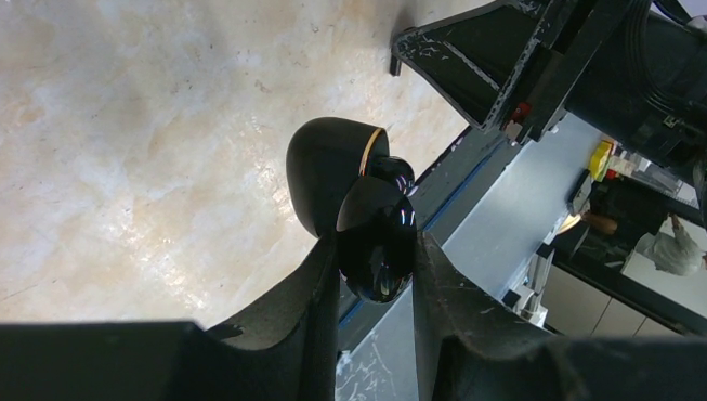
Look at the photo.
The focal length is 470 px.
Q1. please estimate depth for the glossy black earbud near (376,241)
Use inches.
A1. The glossy black earbud near (376,241) has a depth from the camera of 5.2 inches.

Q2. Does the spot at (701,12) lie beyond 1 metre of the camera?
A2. No

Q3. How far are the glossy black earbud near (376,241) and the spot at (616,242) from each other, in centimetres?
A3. The estimated distance from the spot at (616,242) to the glossy black earbud near (376,241) is 445.5 centimetres.

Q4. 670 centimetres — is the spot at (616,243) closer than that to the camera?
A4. Yes

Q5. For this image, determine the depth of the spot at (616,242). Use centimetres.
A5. The distance between the lens and the spot at (616,242) is 394.3 centimetres.

